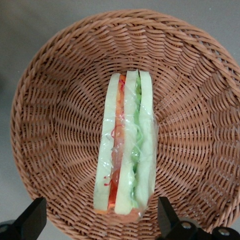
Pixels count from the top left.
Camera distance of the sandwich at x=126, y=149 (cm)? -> Roughly 16.7 centimetres from the viewpoint.
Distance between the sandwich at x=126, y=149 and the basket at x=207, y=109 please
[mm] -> ~131 millimetres
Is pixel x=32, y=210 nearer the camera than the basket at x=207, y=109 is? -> yes
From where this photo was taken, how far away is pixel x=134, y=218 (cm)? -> It's 15.8 centimetres away.
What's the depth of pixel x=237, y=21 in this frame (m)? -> It's 0.221 metres away.
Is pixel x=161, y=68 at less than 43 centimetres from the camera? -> yes
